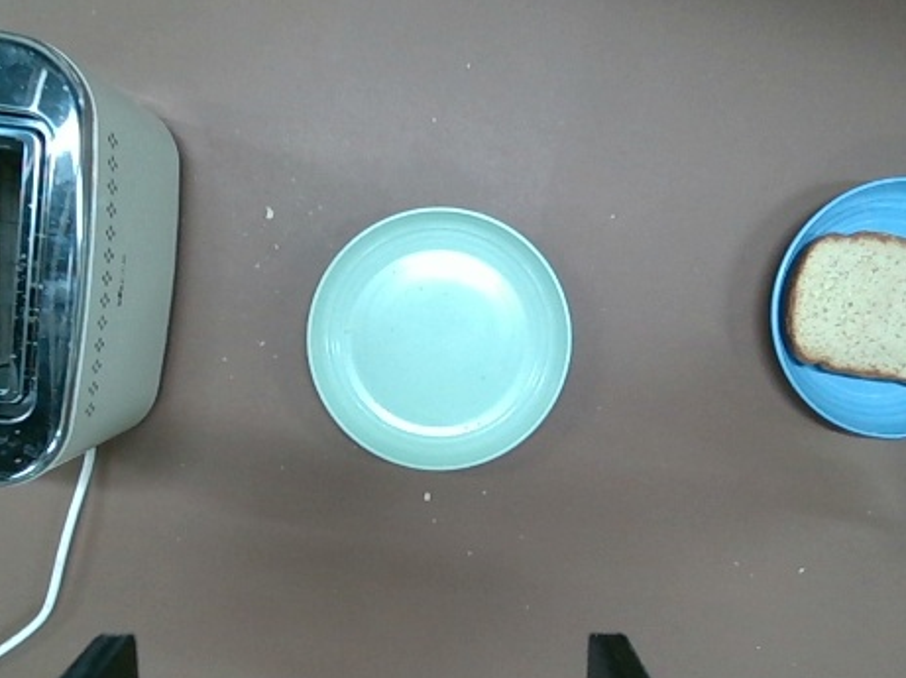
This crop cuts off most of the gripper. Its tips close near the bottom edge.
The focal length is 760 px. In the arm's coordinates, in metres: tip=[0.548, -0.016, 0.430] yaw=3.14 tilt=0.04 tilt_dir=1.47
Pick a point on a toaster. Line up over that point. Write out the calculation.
Toaster: at (50, 171)
Going straight down, the gripper lands at: (403, 371)
Error right in the image: about -0.181 m
Error up in the image: about 0.136 m
Image right, in the arm's axes = (cos(yaw), sin(yaw)) = (cos(3.14), sin(3.14)) = (-1.000, 0.002)
Image up, in the arm's axes = (-sin(yaw), cos(yaw)) = (-0.002, -1.000)
Move = error right * image right + error up * image up = -0.181 * (-1.000, 0.002) + 0.136 * (-0.002, -1.000) = (0.181, -0.136) m
Target = tip + move = (0.548, -0.016) + (0.181, -0.136) = (0.729, -0.152) m
Distance to move = sqrt(0.181^2 + (-0.136)^2) = 0.226 m
Lined up already (within 0.02 m)? 0.226 >= 0.02, so no
